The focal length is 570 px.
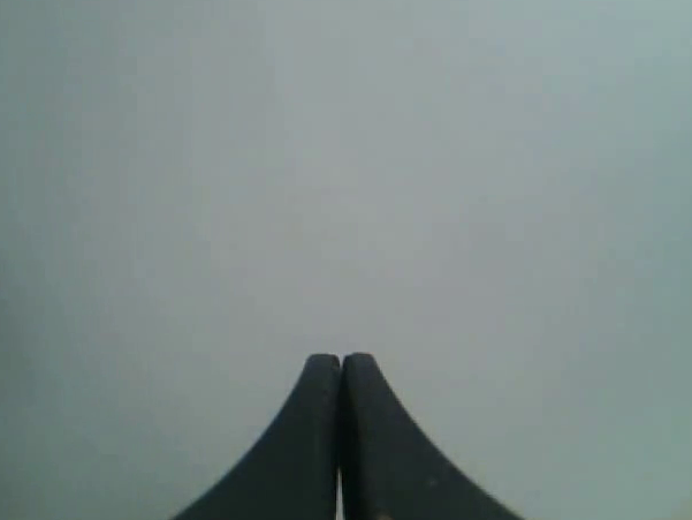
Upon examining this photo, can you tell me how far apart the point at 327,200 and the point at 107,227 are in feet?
0.615

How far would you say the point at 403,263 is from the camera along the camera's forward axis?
50.4cm

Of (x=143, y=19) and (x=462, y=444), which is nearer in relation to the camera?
(x=143, y=19)

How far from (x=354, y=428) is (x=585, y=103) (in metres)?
0.476

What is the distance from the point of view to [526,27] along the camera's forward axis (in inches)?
18.65

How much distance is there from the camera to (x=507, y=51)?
476 mm

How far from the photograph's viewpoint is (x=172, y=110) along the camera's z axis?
464mm

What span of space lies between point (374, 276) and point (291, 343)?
9.5 centimetres

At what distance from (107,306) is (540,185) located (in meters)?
0.390

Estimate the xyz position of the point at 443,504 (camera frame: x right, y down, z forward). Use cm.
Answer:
(1.1, 2.8, 6.8)

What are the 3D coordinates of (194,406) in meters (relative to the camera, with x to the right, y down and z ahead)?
(-0.136, 0.130, 0.513)

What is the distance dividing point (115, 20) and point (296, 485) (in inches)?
18.46

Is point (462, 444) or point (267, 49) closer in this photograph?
point (267, 49)

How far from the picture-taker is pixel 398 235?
0.499m

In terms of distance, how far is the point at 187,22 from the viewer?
451mm

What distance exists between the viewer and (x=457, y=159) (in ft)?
1.609

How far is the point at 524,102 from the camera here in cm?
48.5

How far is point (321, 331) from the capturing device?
1.673ft

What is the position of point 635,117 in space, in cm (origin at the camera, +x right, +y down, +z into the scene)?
(24.9, -12.4, 49.4)

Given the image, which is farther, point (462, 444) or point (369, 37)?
point (462, 444)

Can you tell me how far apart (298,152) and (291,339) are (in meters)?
0.165
